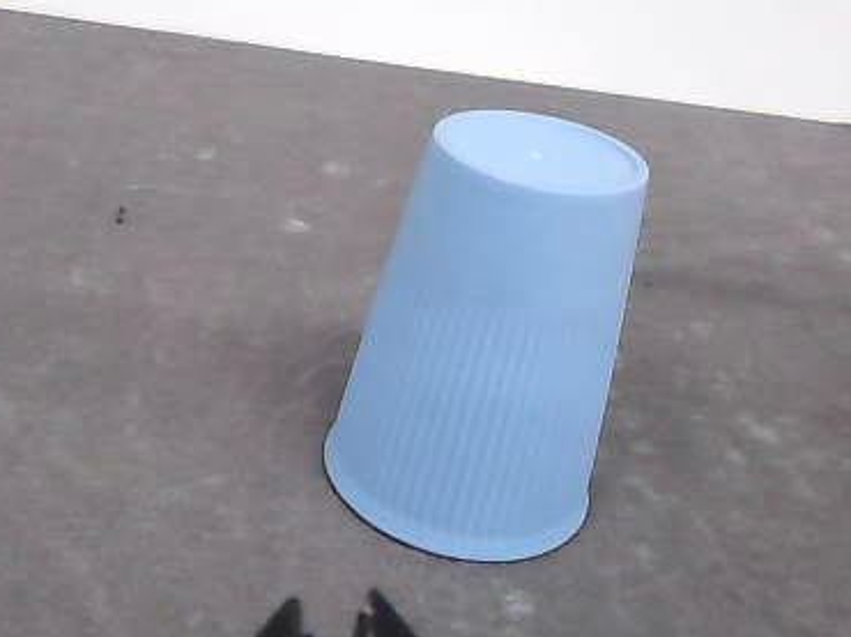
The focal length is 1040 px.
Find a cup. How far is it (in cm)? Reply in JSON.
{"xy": [458, 449], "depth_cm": 28.7}
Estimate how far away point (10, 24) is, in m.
0.661
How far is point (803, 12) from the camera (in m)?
0.685
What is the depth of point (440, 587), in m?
0.292
